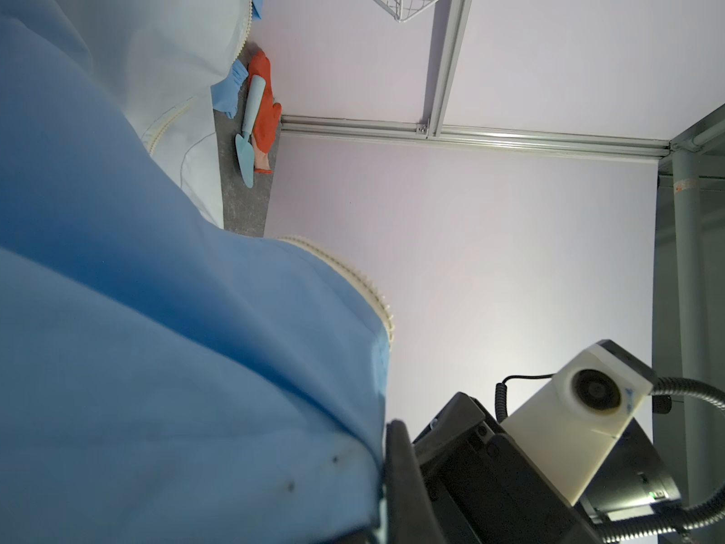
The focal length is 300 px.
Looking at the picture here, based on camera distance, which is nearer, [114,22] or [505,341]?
[114,22]

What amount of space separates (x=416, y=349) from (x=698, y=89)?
0.719 m

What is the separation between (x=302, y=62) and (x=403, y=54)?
21.0 cm

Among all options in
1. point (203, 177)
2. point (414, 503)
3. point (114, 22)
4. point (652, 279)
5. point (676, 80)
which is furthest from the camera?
point (652, 279)

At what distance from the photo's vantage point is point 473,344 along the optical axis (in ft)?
2.362

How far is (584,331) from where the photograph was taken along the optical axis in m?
0.696

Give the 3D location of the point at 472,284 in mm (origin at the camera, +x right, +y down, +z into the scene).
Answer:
(266, 27, 733)

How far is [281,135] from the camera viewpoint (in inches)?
32.07

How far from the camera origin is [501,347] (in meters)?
0.713

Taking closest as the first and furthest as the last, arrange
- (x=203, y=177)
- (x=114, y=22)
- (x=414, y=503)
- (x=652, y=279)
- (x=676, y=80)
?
(x=414, y=503) < (x=114, y=22) < (x=203, y=177) < (x=676, y=80) < (x=652, y=279)

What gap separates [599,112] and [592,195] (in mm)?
175

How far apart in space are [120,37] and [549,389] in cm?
37.8

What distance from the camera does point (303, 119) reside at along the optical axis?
79.2cm

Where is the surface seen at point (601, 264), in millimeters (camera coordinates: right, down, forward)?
(561, -18, 705)

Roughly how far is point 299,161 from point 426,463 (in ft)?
2.585

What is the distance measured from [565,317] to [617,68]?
0.472m

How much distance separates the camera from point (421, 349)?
2.399 feet

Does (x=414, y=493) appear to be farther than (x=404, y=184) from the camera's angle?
No

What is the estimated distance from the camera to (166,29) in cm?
25.2

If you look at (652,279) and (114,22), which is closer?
(114,22)

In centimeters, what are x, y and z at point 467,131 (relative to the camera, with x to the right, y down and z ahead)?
(25.8, -32.1, 73.6)

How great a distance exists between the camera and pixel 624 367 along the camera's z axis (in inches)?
5.64

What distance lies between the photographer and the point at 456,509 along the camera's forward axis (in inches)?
5.77
